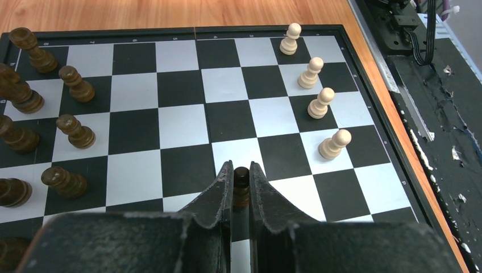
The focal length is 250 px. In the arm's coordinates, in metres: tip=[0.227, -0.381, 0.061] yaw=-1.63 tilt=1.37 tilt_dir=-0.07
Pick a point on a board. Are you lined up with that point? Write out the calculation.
Board: at (182, 119)
Going straight down, the gripper lands at: (240, 182)
Error right in the image: about -0.046 m
Error up in the image: about 0.047 m
Image right, in the arm's axes = (cos(yaw), sin(yaw)) = (cos(-1.63), sin(-1.63)) = (-0.059, -0.998)
Image up, in the arm's axes = (-sin(yaw), cos(yaw)) = (0.998, -0.059)
Move = error right * image right + error up * image up = -0.046 * (-0.059, -0.998) + 0.047 * (0.998, -0.059) = (0.050, 0.043) m
Goal = tip + move = (0.227, -0.381) + (0.050, 0.043) = (0.277, -0.338) m
Length of the move = sqrt(0.050^2 + 0.043^2) = 0.066 m
Lined up (within 0.02 m)? 0.066 >= 0.02, so no
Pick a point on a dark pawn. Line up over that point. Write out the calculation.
Dark pawn: at (241, 183)
Going straight down, the gripper lands at: (240, 182)
Error right in the image: about -0.001 m
Error up in the image: about -0.011 m
Image right, in the arm's axes = (cos(yaw), sin(yaw)) = (cos(-1.63), sin(-1.63)) = (-0.059, -0.998)
Image up, in the arm's axes = (-sin(yaw), cos(yaw)) = (0.998, -0.059)
Move = error right * image right + error up * image up = -0.001 * (-0.059, -0.998) + (-0.011) * (0.998, -0.059) = (-0.011, 0.002) m
Goal = tip + move = (0.227, -0.381) + (-0.011, 0.002) = (0.216, -0.379) m
Length of the move = sqrt((-0.011)^2 + 0.002^2) = 0.011 m
Lined up already (within 0.02 m)? 0.011 < 0.02, so yes
